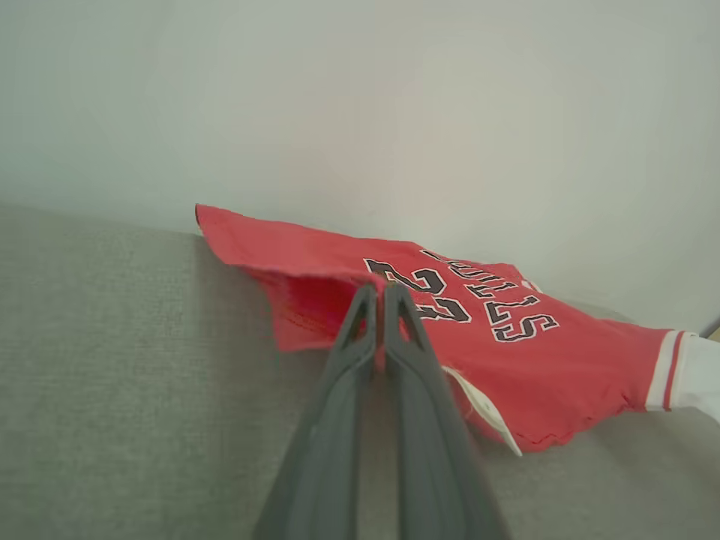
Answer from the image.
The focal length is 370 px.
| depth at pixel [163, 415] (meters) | 0.157 |
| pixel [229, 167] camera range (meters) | 0.401 |
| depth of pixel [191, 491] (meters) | 0.136 |
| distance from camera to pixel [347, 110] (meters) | 0.402 |
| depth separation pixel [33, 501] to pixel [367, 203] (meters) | 0.355 |
